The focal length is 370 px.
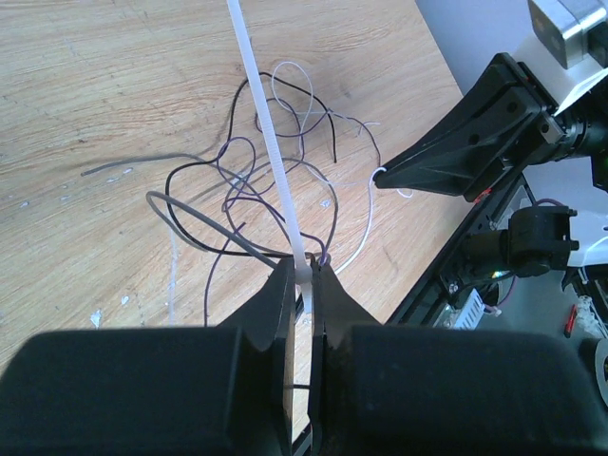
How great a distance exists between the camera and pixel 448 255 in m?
0.573

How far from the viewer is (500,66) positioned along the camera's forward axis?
0.267 metres

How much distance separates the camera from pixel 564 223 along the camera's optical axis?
1.548 ft

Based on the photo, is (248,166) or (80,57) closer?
(80,57)

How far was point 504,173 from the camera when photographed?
29.8 centimetres

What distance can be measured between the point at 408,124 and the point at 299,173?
24.7 cm

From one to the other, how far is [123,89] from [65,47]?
0.173ft

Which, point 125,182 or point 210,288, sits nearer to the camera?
point 125,182

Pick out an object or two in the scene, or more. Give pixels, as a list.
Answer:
- white zip tie (268, 132)

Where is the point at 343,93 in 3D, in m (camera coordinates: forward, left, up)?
(0.509, -0.054, 0.186)

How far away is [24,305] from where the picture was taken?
26.3 centimetres

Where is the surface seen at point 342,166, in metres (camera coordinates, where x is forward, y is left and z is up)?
(0.479, -0.049, 0.080)

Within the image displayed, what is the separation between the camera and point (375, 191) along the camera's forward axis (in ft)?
1.664

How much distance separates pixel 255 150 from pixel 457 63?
558mm

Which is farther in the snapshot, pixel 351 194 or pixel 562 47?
pixel 351 194

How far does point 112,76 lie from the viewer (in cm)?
33.2

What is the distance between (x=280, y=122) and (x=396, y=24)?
0.342 meters

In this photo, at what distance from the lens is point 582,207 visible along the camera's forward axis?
75.8 cm
